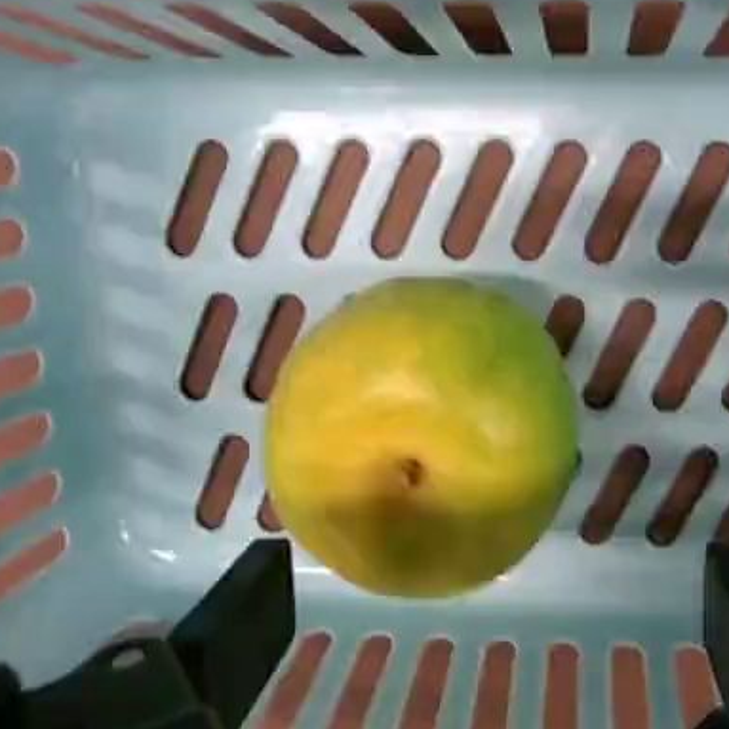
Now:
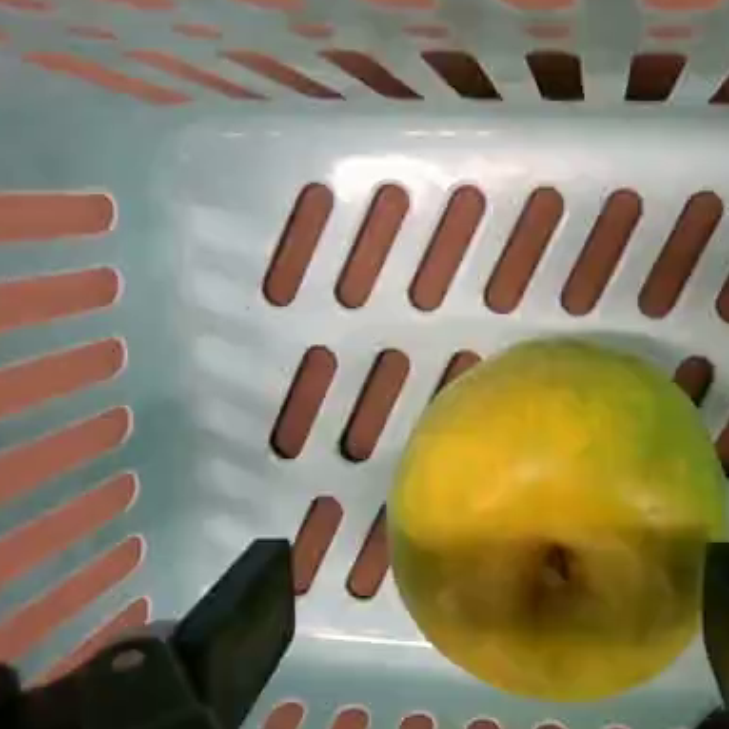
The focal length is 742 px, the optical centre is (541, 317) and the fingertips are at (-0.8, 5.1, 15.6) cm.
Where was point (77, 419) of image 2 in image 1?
out of view
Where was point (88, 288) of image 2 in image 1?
out of view
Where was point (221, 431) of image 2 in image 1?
[131, 375]
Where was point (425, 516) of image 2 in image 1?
[299, 442]
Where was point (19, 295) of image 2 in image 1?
out of view
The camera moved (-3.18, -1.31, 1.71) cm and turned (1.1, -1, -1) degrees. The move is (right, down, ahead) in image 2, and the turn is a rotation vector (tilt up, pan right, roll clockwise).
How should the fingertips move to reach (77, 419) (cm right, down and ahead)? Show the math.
In image 1: out of view, so can't triangulate
Depth by eye ≈ 18.7 cm
Right of the camera ≈ -11.9 cm
Down from the camera ≈ 2.6 cm
Offset = (right, down, depth) − fingertips = (-11.9, 2.6, 18.7) − (-0.8, 5.1, 15.6) = (-11.1, -2.5, 3.1) cm
If I closed now, would that point be between the fingertips? no
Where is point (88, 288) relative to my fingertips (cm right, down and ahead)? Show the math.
In image 1: out of view, so can't triangulate
Depth by eye ≈ 18.8 cm
Right of the camera = (x − centre x) × depth / focal length = (88 − 541) × 18.8 / 742 = -11.5 cm
Down from the camera = (y − centre y) × depth / focal length = (288 − 317) × 18.8 / 742 = -0.7 cm
Offset = (right, down, depth) − fingertips = (-11.5, -0.7, 18.8) − (-0.8, 5.1, 15.6) = (-10.7, -5.8, 3.2) cm
If I closed now, would that point be between the fingertips? no
